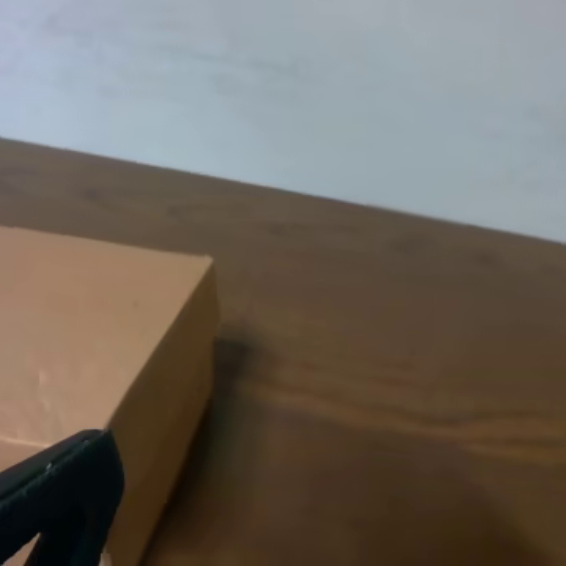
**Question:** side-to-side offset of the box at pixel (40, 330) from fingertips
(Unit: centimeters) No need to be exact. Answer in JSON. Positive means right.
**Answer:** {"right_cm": -13}

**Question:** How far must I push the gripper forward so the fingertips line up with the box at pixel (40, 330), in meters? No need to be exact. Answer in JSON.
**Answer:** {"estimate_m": 0.10}

